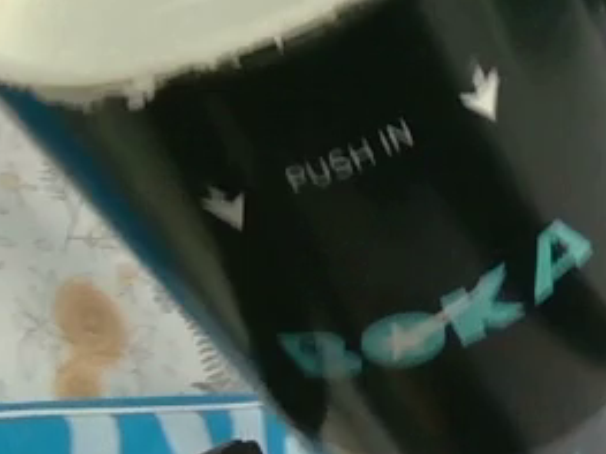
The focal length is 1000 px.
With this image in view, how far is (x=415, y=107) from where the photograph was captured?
3.53 inches

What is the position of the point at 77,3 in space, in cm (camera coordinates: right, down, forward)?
(-2.1, -2.1, 10.6)

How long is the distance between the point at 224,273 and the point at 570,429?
0.051 meters

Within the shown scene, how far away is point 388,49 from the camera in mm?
86

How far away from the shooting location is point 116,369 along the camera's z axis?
1.758ft

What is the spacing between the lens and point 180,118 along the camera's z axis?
0.090 meters

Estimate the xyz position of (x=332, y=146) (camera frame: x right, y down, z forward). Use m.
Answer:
(0.003, -0.007, 0.090)

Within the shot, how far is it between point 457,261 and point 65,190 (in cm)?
48.2

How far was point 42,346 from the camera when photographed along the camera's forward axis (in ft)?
1.656

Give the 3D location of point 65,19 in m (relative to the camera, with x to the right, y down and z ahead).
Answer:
(-0.022, -0.019, 0.105)

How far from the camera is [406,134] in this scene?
0.091 metres

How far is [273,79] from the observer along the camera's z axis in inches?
3.41

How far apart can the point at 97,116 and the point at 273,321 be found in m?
0.028

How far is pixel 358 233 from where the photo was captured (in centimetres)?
9.7

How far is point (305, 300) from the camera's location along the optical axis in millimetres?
103
